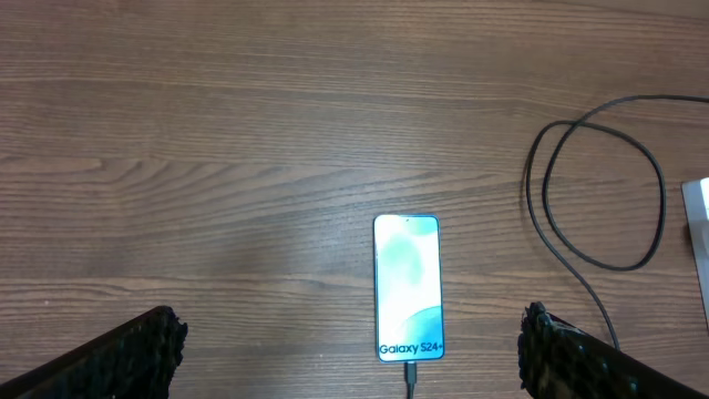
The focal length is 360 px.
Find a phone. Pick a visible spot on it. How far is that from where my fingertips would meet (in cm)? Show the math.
Where the fingertips would meet: pixel (351, 327), depth: about 9.5 cm
Phone: pixel (407, 242), depth: about 40.7 cm
Forward = object depth - fingertip depth = 40.7 - 9.5 = 31.2 cm
Right of the fingertips: about 5.9 cm
Down from the fingertips: about 1.4 cm
Distance = sqrt(forward^2 + right^2 + down^2) = sqrt(31.2^2 + 5.9^2 + 1.4^2) = 31.8 cm
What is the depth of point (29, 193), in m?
0.361
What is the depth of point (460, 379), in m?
0.400
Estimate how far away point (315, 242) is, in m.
0.399
